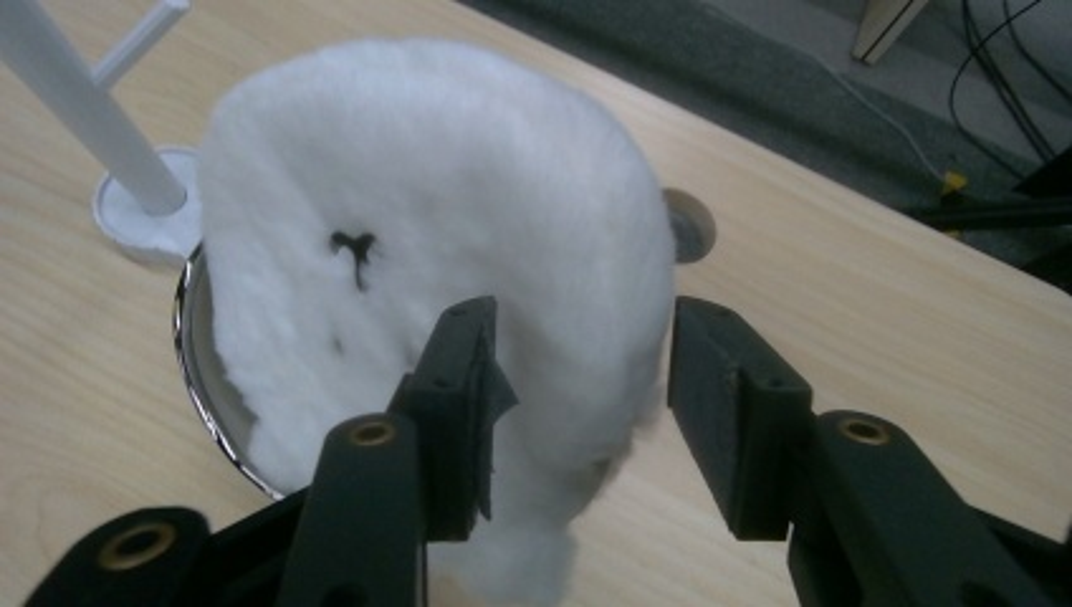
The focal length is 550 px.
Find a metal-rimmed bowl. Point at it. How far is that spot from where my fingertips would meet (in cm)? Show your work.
Where the fingertips would meet: pixel (578, 335), depth ≈ 11.2 cm
Metal-rimmed bowl: pixel (228, 418), depth ≈ 17.3 cm
Ahead = object depth − fingertip depth = 17.3 − 11.2 = 6.1 cm
Right of the fingertips ≈ -10.6 cm
Down from the fingertips ≈ 3.0 cm
Straight-line distance = √(ahead² + right² + down²) = √(6.1² + (-10.6)² + 3.0²) = 12.6 cm
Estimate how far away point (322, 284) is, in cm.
14.8
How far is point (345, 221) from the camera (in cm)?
13.7
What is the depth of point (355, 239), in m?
0.14
